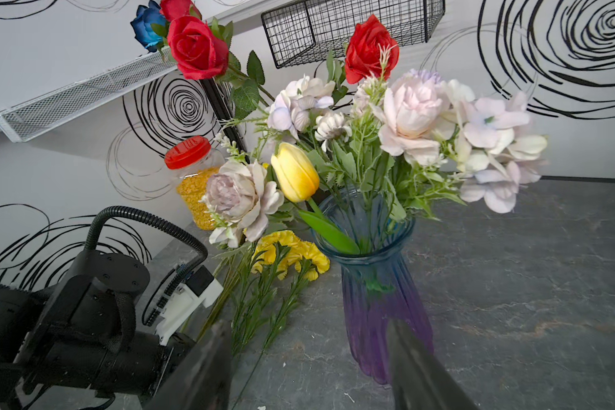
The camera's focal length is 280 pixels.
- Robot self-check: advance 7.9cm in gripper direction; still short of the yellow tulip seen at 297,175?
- yes
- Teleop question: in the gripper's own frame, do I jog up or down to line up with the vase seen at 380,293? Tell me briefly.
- Move the gripper down.
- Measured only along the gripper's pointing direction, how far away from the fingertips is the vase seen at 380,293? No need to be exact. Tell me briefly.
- Still 14cm.
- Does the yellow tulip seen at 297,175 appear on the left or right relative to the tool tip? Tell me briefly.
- Left, as far as I can tell.
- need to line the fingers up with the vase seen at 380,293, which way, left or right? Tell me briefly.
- Right!
